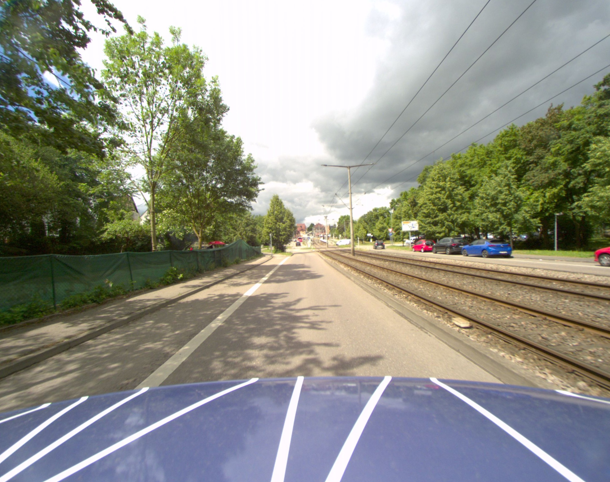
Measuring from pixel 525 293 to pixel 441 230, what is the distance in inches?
1004

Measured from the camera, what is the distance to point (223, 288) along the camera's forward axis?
35.1 feet

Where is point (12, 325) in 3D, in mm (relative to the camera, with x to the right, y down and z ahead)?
(-5690, 1655, 4917)

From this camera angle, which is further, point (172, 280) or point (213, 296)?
point (172, 280)

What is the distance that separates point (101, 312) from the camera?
661 cm

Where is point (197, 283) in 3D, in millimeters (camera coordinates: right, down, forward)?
(-4832, 1899, 11465)

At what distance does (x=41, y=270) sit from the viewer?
5602 mm

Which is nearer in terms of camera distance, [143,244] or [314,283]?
[314,283]

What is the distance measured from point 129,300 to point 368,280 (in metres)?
9.19

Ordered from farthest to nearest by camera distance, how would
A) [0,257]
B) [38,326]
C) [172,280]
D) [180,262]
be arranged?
1. [0,257]
2. [180,262]
3. [172,280]
4. [38,326]

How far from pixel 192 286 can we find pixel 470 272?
1287 centimetres

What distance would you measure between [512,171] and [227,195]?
2384 centimetres

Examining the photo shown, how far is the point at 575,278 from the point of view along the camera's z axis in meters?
9.15

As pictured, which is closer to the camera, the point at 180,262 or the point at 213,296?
the point at 213,296

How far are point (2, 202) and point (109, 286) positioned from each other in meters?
13.7

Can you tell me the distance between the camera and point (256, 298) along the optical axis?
827 centimetres

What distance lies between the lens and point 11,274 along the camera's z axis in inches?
197

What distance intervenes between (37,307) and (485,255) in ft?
77.5

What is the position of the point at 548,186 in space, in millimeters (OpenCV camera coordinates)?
(22106, -4906, 23898)

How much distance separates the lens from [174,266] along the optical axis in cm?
1134

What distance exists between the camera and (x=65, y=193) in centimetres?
2105

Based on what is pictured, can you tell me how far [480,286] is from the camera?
9.16 metres

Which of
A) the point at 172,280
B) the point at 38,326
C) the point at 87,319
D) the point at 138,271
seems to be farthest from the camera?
the point at 172,280
